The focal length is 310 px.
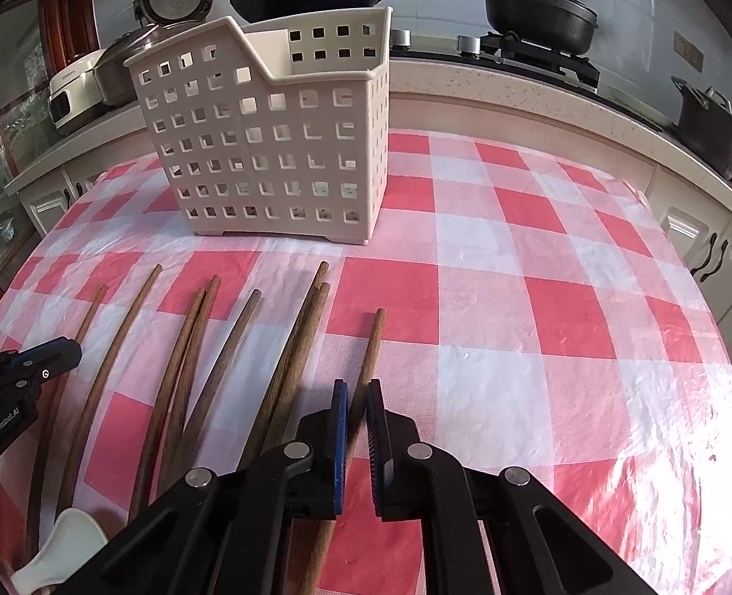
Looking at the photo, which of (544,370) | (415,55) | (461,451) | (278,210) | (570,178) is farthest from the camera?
(415,55)

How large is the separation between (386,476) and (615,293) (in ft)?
0.674

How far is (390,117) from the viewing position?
1.112ft

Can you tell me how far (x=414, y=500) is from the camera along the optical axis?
0.063 meters

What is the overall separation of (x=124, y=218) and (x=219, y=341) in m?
0.229

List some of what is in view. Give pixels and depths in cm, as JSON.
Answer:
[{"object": "basket", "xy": [271, 130], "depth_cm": 14.3}]

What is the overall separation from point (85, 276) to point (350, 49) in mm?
280

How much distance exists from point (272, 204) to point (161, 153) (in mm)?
88

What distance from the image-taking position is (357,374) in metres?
0.138

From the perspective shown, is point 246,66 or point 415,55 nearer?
point 246,66

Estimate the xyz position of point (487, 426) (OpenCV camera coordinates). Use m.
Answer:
(0.053, 0.055, 0.120)

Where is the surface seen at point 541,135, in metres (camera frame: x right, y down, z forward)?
(0.223, -0.207, 0.313)

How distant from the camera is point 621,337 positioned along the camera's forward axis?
0.146 metres

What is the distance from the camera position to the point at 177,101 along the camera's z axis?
12.9 centimetres

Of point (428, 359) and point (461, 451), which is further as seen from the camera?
point (428, 359)

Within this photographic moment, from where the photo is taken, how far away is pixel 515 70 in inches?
13.50

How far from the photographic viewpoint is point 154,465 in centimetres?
10.4

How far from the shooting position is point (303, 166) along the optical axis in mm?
158
